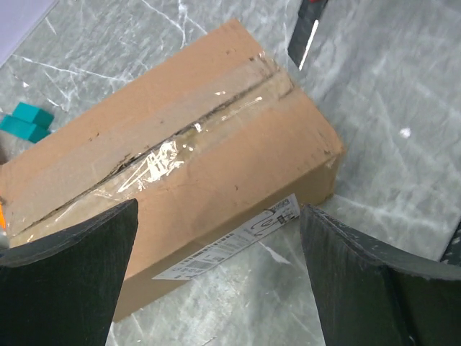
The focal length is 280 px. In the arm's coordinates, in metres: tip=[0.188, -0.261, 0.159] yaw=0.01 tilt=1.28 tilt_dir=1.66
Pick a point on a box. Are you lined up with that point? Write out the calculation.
Box: at (213, 140)
Going straight down, the gripper lands at: (261, 248)
Offset right in the picture ≈ -0.018 m
Offset up in the picture ≈ 0.065 m
Picture right, in the arm's axes = (cos(yaw), sin(yaw)) = (cos(0.01), sin(0.01)) = (1.000, 0.010)
Picture up, in the arm's axes = (-sin(yaw), cos(yaw)) = (-0.010, 1.000)
Move = offset right × picture right + offset up × picture up = -0.018 × (1.000, 0.010) + 0.065 × (-0.010, 1.000) = (-0.019, 0.065) m
New position = tip + move = (0.188, -0.261) + (-0.019, 0.065) = (0.169, -0.196) m
Length of the move = √((-0.019)² + 0.065²) = 0.068 m
Lined up (within 0.02 m)? 0.068 ≥ 0.02, so no
